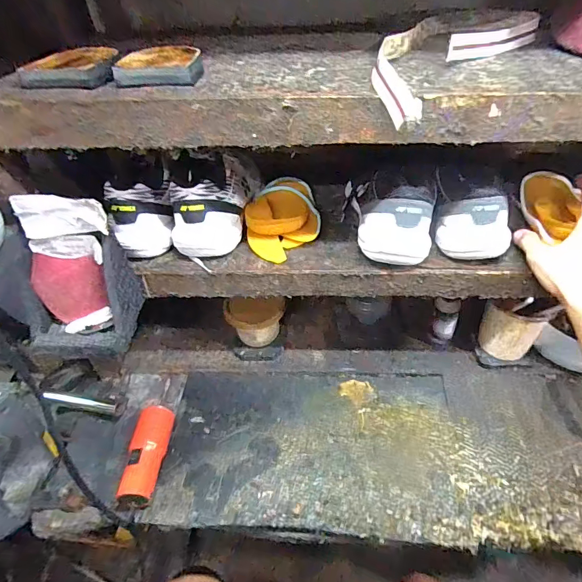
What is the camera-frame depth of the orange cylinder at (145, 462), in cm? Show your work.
Edge pixels: (161, 405), (128, 507)
Physical size across the view ≈ 14.1 cm
Size in pixels = √((161 - 128)² + (507 - 405)²) = 107 px
Focal length ≈ 400 px
Depth = focal length · physical size / size in pixels = 400 · 14.1 / 107 = 52.7 cm
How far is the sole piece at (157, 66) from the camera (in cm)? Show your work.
Edge pixels: (111, 68), (203, 65)
Physical size across the view ≈ 9.1 cm
Size in pixels = √((203 - 111)² + (68 - 65)²) = 92 px
Depth = focal length · physical size / size in pixels = 400 · 9.1 / 92 = 39.6 cm
